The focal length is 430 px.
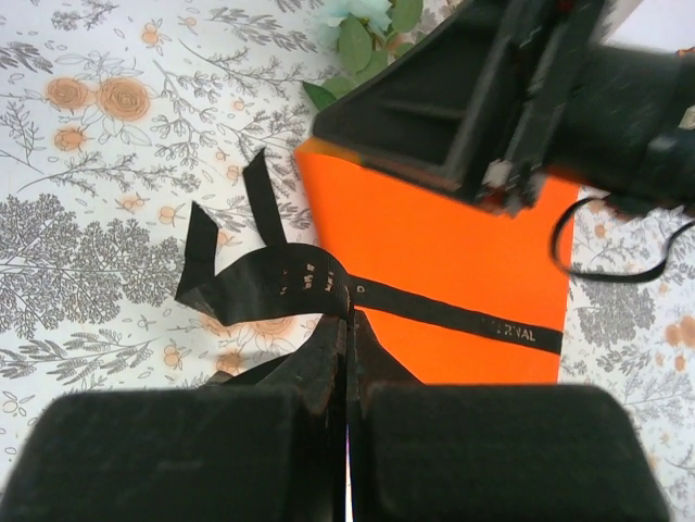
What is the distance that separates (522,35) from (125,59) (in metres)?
0.348

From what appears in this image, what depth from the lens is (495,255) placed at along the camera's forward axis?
434 mm

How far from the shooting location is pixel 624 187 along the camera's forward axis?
165mm

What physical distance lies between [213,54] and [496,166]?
0.337 metres

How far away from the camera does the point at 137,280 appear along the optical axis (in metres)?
0.339

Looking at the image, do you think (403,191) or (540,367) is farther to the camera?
(540,367)

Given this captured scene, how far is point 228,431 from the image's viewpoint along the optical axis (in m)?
0.032

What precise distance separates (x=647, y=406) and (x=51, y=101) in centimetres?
73.4

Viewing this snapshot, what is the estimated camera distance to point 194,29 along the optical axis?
395 mm

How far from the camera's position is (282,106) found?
417mm

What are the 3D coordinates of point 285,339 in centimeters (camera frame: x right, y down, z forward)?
(-5.2, 6.9, 37.7)

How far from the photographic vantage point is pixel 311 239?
0.404 metres

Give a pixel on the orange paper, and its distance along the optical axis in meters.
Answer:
[467, 352], 0.404 meters

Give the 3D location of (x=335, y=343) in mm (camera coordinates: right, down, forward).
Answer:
(-2, 20, 107)

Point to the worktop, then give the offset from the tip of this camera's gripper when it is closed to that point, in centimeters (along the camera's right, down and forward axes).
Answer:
(99,163), offset (-20.0, -9.8, 19.4)

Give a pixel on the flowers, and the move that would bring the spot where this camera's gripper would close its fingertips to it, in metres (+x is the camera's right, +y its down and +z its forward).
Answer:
(364, 37), offset (0.019, -0.236, 0.261)

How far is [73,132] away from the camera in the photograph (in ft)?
1.113

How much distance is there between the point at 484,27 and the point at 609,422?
16.3 cm

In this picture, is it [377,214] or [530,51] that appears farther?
[377,214]

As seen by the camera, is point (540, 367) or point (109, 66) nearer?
point (109, 66)
